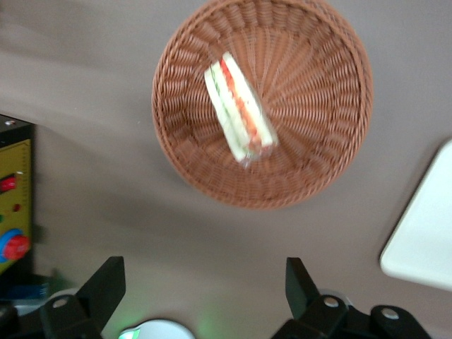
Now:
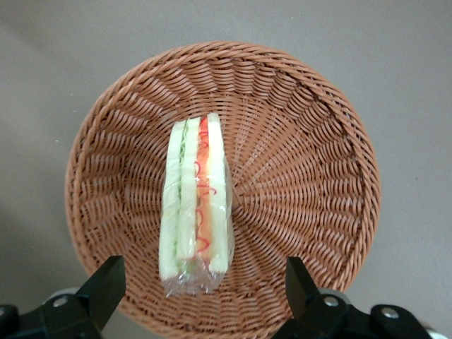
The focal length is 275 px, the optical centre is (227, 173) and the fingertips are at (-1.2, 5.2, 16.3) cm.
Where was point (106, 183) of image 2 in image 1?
[181, 132]
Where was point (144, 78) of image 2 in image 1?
[173, 53]
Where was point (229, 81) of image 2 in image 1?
[226, 26]
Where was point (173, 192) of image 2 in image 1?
[223, 114]
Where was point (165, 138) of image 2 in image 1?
[202, 86]
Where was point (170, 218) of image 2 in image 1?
[228, 129]
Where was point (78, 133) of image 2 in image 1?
[152, 107]
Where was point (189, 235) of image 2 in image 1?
[243, 132]
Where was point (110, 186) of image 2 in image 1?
[184, 133]
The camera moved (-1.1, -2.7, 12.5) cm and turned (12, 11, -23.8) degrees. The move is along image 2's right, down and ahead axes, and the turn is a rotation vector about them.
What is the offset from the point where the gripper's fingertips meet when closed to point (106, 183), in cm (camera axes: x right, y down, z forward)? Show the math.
Same point in image 1: (181, 132)
Lens distortion: small
Without the rotation = (181, 132) rotated by (-12, -11, 23.8) degrees = (136, 161)
Disparity in x = 136 - 106 = 30 px
Pixels from centre = 136 - 227 = -91 px
Depth = (focal length · move right - pixels from centre · move ahead) / disparity = (275 · (-1.1) - (-91) · 12.5) / 30 = (-302.5 - (-1137.5)) / 30 = 835 / 30 = 27.8 cm
Right of the camera = (x - centre x) · depth / focal length = (106 - 227) · 27.8 / 275 = -12.2 cm
Down from the camera = (y - centre y) · depth / focal length = (183 - 173) · 27.8 / 275 = 1.0 cm
From the fingertips = (right, down, depth) - fingertips = (-12.2, 1.0, 27.8) - (-1.2, 5.2, 16.3) = (-11.0, -4.2, 11.5) cm
Is that point where the fingertips would close? no
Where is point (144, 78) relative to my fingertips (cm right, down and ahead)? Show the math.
Same point in image 1: (173, 53)
Lens distortion: small
Without the rotation = (173, 53) rotated by (-12, -11, 23.8) degrees = (164, 91)
Disparity in x = 164 - 144 = 20 px
Pixels from centre = 164 - 227 = -63 px
Depth = (focal length · move right - pixels from centre · move ahead) / disparity = (275 · (-1.1) - (-63) · 12.5) / 20 = (-302.5 - (-787.5)) / 20 = 485 / 20 = 24.2 cm
Right of the camera = (x - centre x) · depth / focal length = (144 - 227) · 24.2 / 275 = -7.3 cm
Down from the camera = (y - centre y) · depth / focal length = (78 - 173) · 24.2 / 275 = -8.4 cm
From the fingertips = (right, down, depth) - fingertips = (-7.3, -8.4, 24.2) - (-1.2, 5.2, 16.3) = (-6.1, -13.6, 7.9) cm
Is that point where the fingertips would close? no
